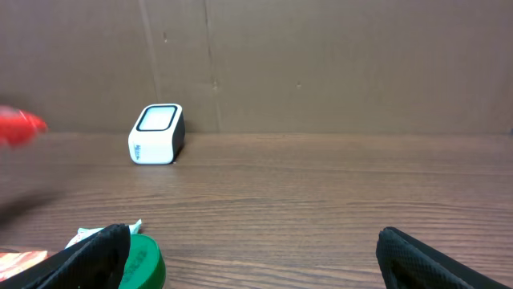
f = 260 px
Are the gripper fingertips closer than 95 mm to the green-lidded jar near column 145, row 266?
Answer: no
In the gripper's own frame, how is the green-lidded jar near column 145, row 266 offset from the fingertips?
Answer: left by 87 mm / down by 103 mm / forward by 75 mm
